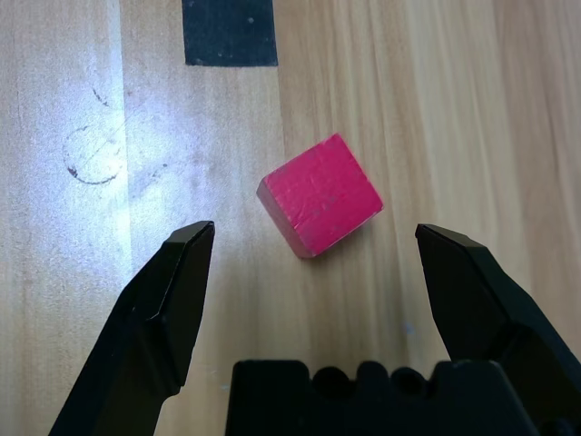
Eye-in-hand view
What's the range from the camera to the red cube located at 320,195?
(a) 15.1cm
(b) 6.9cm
a
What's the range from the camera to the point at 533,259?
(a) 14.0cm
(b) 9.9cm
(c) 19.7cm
c
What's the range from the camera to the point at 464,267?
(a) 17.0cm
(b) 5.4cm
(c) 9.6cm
c
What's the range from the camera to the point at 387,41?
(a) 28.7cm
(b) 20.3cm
b
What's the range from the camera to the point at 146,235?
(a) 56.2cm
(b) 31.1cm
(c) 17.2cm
c
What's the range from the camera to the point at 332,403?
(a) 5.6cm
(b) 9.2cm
a
